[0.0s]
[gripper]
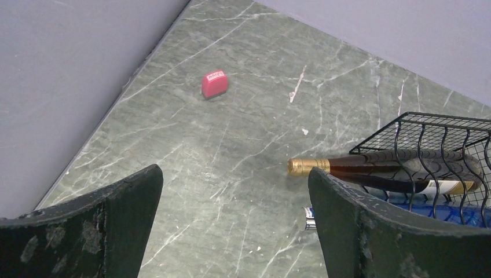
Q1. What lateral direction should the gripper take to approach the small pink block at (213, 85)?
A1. Left.

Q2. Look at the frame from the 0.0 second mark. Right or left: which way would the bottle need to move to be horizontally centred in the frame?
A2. Left.

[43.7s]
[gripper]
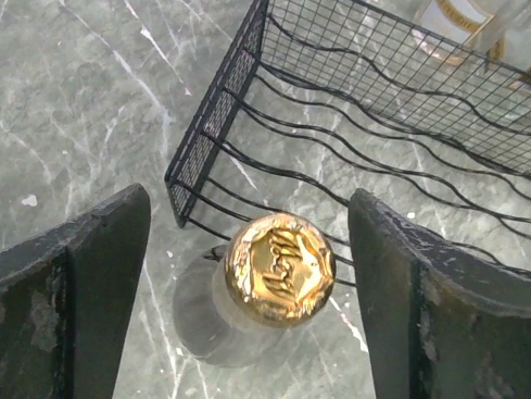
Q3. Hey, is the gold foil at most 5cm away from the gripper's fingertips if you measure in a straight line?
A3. Yes.

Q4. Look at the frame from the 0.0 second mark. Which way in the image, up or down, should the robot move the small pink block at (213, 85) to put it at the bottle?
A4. Down.

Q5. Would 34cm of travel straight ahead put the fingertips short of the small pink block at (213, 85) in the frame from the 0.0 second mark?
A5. No.

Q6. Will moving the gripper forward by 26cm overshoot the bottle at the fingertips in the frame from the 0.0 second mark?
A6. Yes.

